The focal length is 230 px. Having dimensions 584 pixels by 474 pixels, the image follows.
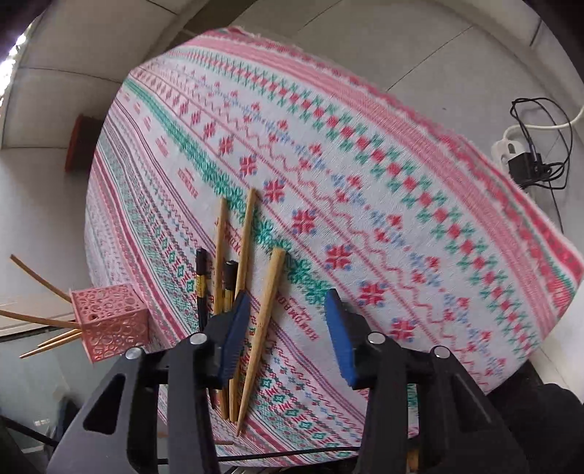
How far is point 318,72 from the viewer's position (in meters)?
0.116

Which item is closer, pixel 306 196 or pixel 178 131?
pixel 306 196

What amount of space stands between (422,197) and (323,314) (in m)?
0.087

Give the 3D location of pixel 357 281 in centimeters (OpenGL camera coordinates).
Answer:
(3.8, -2.2, -11.8)

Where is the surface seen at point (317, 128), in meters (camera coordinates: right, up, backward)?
(0.017, 0.067, -0.120)

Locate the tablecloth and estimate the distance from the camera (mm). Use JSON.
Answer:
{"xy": [365, 182], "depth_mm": 111}

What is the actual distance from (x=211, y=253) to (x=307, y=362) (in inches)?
4.22

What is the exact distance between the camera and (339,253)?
0.122 meters

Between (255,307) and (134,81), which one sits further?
(134,81)

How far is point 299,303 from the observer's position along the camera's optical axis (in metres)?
0.137

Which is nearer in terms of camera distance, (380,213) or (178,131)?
(380,213)

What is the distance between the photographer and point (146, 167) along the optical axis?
21.3cm

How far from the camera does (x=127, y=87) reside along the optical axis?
0.815 feet

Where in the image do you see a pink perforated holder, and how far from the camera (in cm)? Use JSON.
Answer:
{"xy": [110, 321], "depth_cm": 18.6}

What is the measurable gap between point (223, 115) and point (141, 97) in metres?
0.216

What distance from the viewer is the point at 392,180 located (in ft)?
0.342

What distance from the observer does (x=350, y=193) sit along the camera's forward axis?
0.115 metres

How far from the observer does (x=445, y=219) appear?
0.303 feet

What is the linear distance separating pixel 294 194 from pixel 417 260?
0.079 metres
